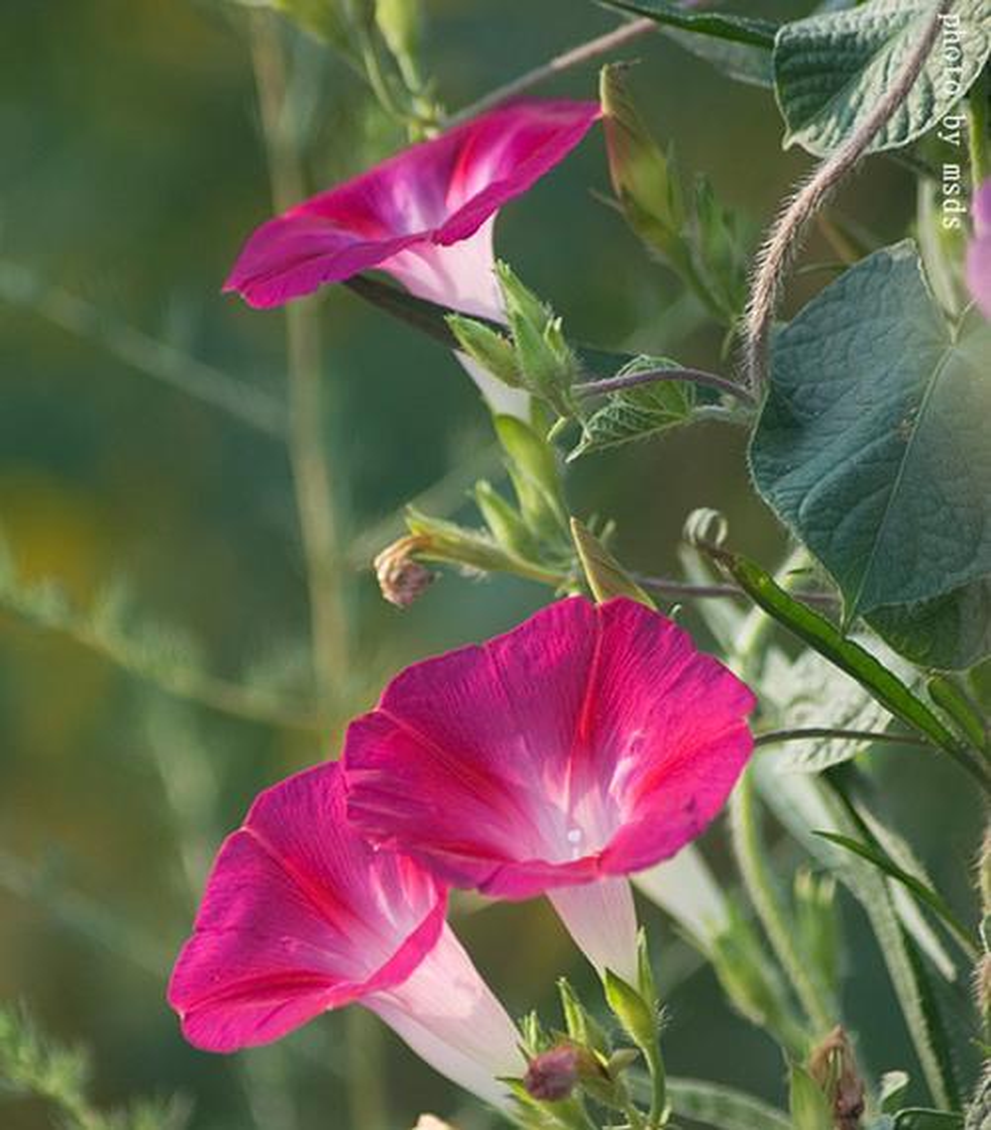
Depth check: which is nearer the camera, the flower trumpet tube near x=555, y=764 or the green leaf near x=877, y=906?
The flower trumpet tube

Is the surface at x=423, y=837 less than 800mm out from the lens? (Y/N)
Y

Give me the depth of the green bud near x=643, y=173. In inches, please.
18.5in

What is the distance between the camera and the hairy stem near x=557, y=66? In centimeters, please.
49.0cm

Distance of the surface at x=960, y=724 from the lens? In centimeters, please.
43.9cm

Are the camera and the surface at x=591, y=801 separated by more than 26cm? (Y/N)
Y

